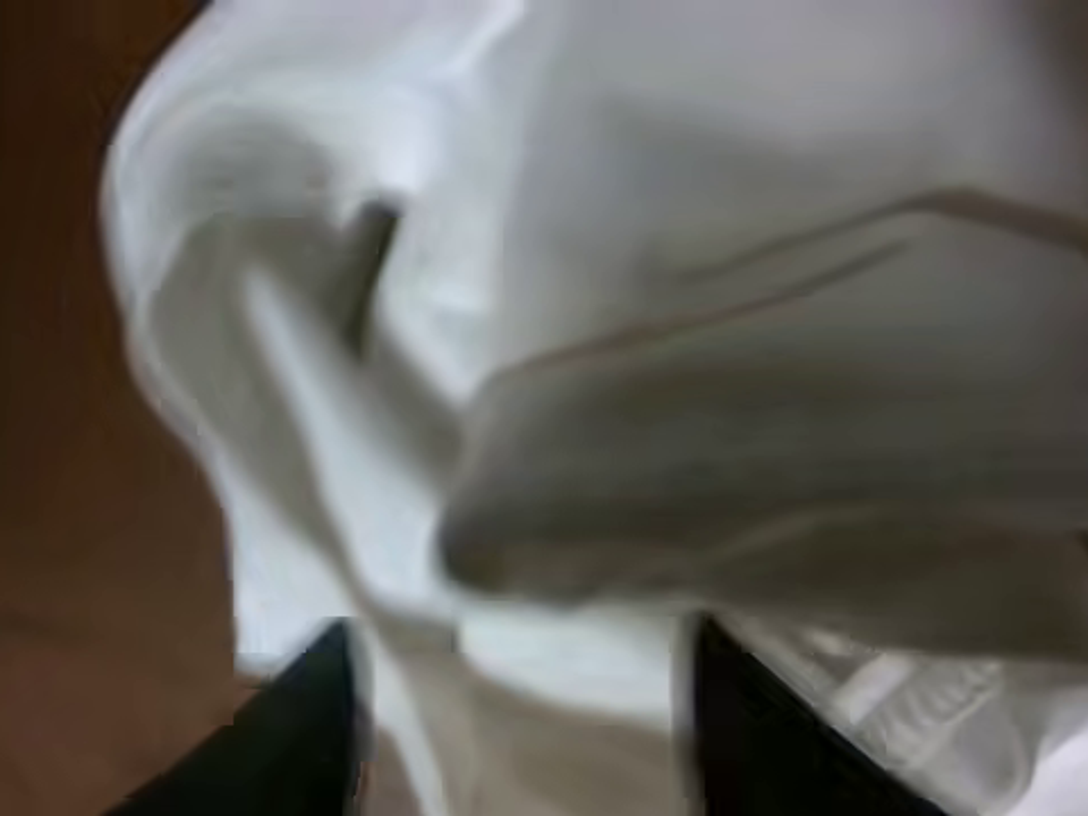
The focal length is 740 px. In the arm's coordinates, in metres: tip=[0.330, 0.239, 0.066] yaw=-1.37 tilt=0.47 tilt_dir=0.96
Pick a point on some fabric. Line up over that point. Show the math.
Fabric: pixel (663, 316)
Spot straight below the gripper: (626, 535)
Gap right in the picture ≈ 0.006 m
Gap up in the picture ≈ 0.048 m
Picture right, in the arm's axes = (cos(yaw), sin(yaw)) = (cos(-1.37), sin(-1.37)) = (0.199, -0.980)
Picture up, in the arm's axes = (-sin(yaw), cos(yaw)) = (0.980, 0.199)
Move = gap right · picture right + gap up · picture up = 0.006 · (0.199, -0.980) + 0.048 · (0.980, 0.199) = (0.048, 0.004) m
Goal = tip + move = (0.330, 0.239) + (0.048, 0.004) = (0.378, 0.243) m
Distance to move = √(0.048² + 0.004²) = 0.048 m
Lined up already (within 0.02 m)? 0.048 ≥ 0.02, so no
